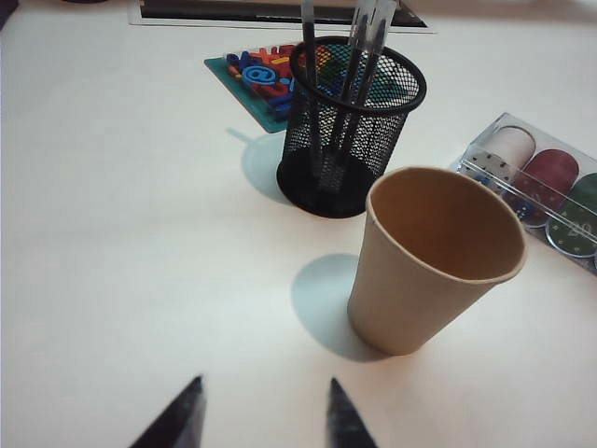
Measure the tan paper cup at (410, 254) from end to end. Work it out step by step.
Physical size: about 9.9 cm
Endpoints: (349, 300), (492, 193)
Size in the image = sqrt((492 - 349)^2 + (300 - 193)^2) = 179 px
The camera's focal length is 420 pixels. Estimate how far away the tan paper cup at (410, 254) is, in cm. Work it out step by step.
Distance = focal length * physical size / size in the image = 420 * 9.9 / 179 = 23.2 cm
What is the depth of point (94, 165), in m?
0.314
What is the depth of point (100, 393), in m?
0.212
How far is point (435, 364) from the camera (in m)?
0.252
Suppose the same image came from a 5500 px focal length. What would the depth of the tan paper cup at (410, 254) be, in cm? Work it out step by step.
Distance = focal length * physical size / size in the image = 5500 * 9.9 / 179 = 304.2 cm
